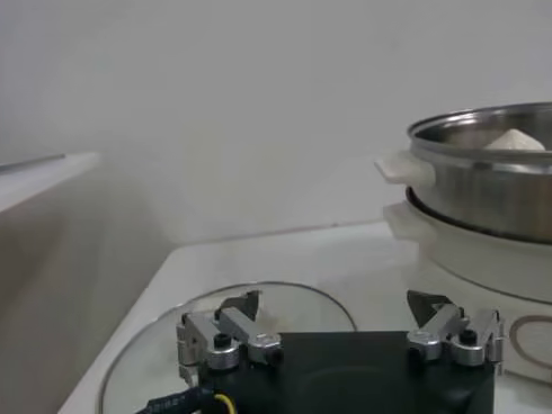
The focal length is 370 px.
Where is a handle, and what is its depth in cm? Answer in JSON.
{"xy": [407, 170], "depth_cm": 35.2}
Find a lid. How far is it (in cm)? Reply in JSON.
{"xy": [296, 309], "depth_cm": 49.1}
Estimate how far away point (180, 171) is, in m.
0.690
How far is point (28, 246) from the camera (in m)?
0.721
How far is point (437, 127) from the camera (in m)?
0.469
